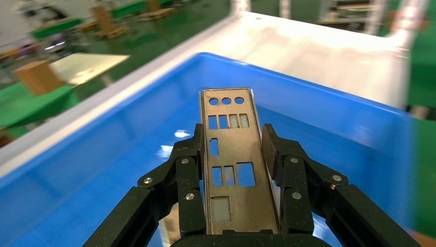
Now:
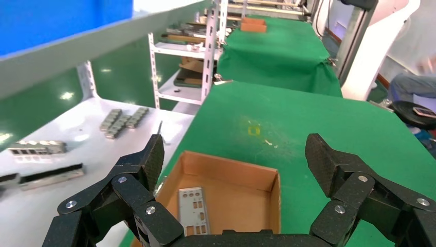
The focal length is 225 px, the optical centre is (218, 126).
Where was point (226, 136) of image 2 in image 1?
hidden
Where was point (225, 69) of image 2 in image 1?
hidden
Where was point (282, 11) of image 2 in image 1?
out of view
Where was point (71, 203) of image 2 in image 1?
on the gripper
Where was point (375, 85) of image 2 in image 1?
out of view
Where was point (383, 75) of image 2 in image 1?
out of view
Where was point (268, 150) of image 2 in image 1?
out of view
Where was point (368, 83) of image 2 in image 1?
out of view
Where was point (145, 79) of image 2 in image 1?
hidden
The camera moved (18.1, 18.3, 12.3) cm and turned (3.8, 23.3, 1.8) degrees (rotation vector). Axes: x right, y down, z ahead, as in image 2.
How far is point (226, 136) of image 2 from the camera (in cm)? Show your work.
Match in image 1: hidden, so can't triangulate
Estimated depth ≈ 54.9 cm
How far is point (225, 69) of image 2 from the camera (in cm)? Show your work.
Match in image 1: hidden, so can't triangulate
Estimated depth ≈ 130.1 cm
